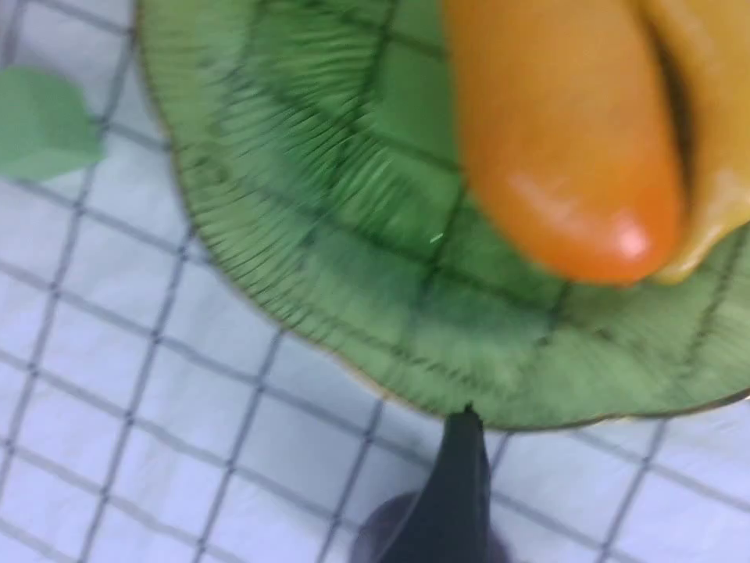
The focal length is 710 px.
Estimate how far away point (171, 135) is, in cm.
27.6
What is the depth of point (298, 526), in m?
0.290
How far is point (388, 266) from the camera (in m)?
0.271
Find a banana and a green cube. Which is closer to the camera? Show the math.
Banana: pixel (723, 41), depth ≈ 21.6 cm
Green cube: pixel (29, 130), depth ≈ 25.3 cm
Depths: 21.6 < 25.3
Answer: banana
